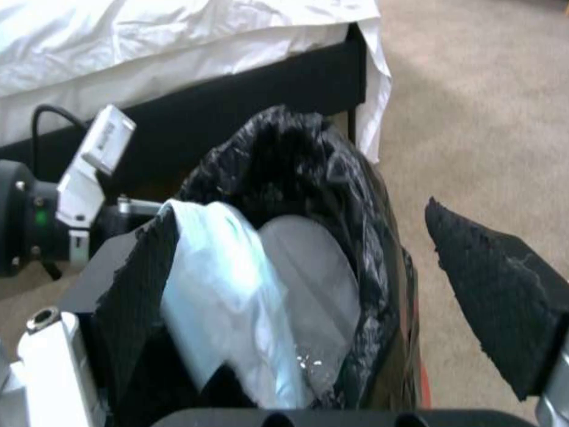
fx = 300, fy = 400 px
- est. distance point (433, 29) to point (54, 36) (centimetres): 187.3
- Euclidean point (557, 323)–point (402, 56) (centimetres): 175.6
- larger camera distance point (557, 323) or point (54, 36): point (54, 36)
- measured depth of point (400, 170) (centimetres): 98.2
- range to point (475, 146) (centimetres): 100.1
